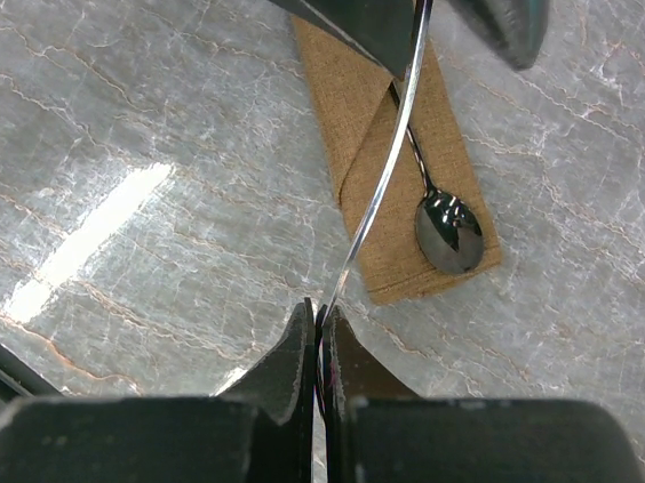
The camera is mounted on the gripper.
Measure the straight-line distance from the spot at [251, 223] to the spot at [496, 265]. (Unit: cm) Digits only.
17

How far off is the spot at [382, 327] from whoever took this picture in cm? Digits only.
30

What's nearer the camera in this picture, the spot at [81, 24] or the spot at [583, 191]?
spot at [81, 24]

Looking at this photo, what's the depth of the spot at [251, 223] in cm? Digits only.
28

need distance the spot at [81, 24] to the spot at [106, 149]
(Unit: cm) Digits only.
7

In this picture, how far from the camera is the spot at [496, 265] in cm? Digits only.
31

